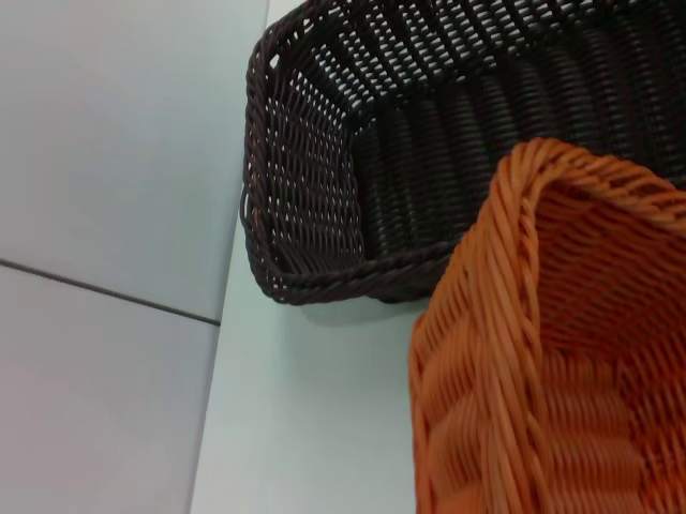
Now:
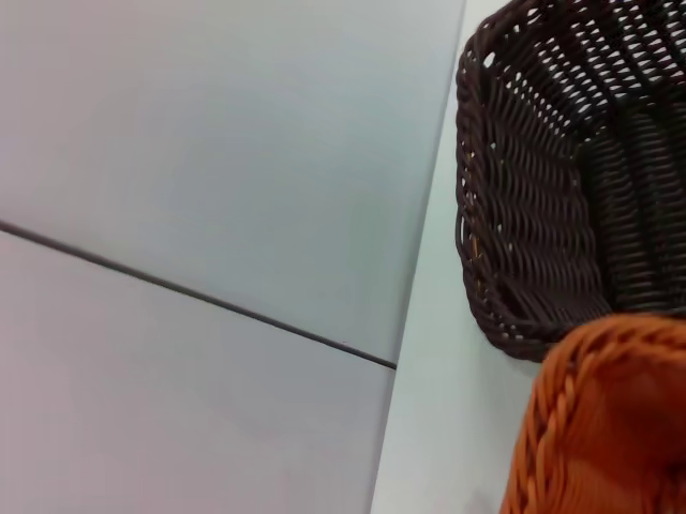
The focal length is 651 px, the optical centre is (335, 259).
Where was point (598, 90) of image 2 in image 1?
[366, 89]
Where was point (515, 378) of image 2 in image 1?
[305, 325]
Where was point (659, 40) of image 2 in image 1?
[406, 49]
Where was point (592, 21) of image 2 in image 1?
[354, 32]
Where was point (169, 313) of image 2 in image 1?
out of view
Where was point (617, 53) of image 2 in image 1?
[376, 59]
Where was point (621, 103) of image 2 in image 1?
[384, 100]
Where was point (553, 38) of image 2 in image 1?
[325, 44]
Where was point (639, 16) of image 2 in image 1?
[389, 30]
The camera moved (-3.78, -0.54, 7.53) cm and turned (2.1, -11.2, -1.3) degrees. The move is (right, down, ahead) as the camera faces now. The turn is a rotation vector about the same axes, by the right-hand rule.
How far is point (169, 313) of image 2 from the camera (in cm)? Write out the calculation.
Same point in image 1: out of view, so can't triangulate
Depth ≈ 33.0 cm
